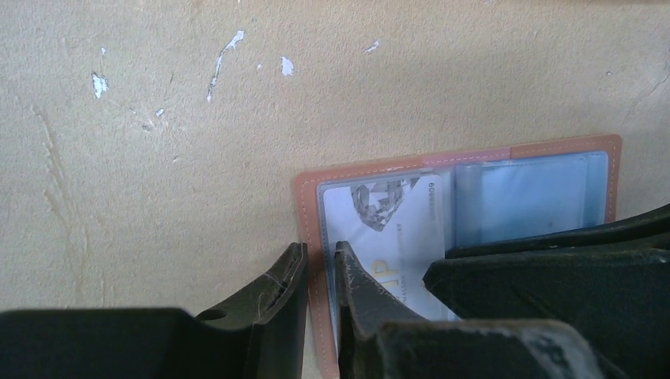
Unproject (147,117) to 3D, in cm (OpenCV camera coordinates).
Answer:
(-7.6, -3.0, 13.2)

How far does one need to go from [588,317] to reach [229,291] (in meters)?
0.14

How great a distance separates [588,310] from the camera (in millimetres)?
107

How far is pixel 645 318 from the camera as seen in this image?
0.10 m

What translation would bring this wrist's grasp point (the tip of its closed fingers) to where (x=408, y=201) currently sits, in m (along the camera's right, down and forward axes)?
(0.039, -0.021, 0.008)

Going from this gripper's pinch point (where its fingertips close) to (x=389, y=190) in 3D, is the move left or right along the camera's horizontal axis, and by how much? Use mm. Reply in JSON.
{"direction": "right", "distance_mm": 30}

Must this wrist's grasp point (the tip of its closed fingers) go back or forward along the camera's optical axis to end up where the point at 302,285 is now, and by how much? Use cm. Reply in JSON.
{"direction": "back", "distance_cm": 3.9}

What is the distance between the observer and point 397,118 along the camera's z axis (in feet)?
0.49

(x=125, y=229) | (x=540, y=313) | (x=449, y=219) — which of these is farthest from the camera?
(x=449, y=219)

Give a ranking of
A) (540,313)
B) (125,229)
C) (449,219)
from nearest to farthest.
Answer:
1. (540,313)
2. (125,229)
3. (449,219)

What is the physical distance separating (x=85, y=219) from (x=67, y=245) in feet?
0.04

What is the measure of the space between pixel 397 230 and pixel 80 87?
0.14 m

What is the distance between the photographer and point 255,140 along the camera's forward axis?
14.1 centimetres

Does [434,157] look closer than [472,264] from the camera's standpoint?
No

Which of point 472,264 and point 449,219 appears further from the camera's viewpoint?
point 449,219

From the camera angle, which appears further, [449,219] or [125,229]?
[449,219]

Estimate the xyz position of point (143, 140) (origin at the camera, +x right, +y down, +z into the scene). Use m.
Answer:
(-0.078, -0.021, 0.134)

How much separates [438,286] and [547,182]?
7.7 centimetres

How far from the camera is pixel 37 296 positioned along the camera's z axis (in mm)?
140

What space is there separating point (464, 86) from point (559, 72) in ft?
0.16

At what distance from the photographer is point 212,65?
13.2 cm

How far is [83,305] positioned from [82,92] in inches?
3.49

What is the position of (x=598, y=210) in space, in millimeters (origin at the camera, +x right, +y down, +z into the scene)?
(133, 9, 173)

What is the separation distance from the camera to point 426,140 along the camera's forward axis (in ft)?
0.50

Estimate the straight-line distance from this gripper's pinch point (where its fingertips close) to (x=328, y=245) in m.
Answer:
0.007

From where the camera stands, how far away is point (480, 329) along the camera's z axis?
3.2 cm

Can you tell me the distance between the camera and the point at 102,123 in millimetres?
130
